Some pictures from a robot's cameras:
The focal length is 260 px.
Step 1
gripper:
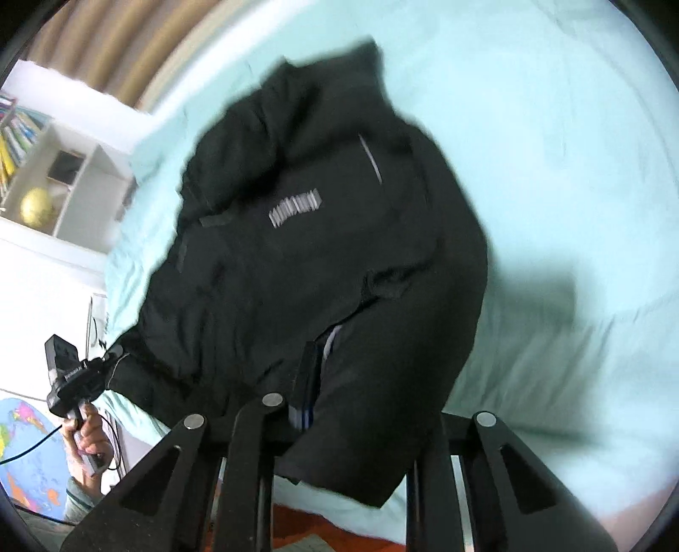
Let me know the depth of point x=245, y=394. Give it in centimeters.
27.3cm.
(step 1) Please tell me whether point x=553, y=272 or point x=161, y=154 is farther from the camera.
Point x=161, y=154.
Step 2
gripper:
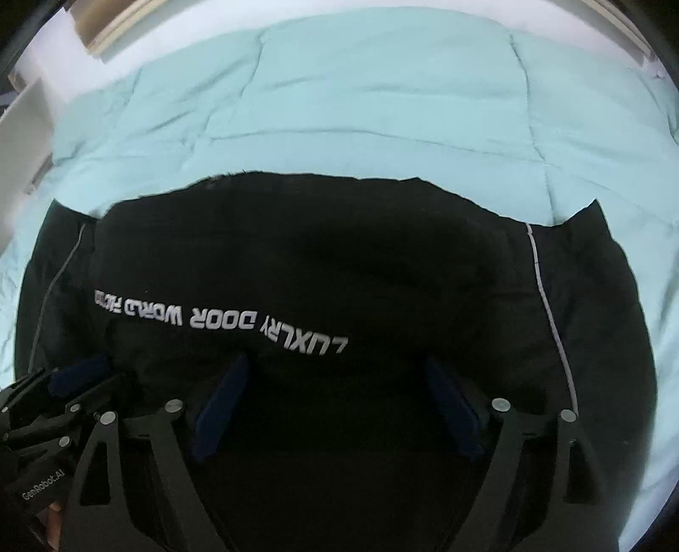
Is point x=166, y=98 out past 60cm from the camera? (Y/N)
N.
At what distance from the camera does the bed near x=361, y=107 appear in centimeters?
21.0cm.
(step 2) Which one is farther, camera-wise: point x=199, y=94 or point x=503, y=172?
Point x=199, y=94.
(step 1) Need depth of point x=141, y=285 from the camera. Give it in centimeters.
59.5cm.
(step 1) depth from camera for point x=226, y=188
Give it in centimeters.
35.8cm.
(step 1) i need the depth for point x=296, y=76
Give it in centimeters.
35.0cm.
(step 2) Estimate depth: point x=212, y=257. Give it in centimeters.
12.1cm.
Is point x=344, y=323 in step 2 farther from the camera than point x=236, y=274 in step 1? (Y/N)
N.
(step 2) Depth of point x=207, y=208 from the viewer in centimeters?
12.9cm.
